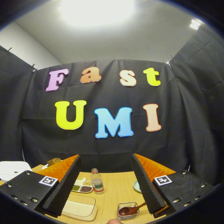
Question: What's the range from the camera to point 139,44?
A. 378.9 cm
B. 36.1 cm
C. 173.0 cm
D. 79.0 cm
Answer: C

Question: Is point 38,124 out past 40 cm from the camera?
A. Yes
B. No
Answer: A

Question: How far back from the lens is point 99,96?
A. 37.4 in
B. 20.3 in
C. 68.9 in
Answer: A

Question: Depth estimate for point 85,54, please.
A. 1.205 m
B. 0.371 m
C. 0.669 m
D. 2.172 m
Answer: D

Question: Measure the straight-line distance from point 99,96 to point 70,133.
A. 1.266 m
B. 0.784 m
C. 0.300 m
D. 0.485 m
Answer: D

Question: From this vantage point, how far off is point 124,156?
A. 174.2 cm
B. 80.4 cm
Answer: B

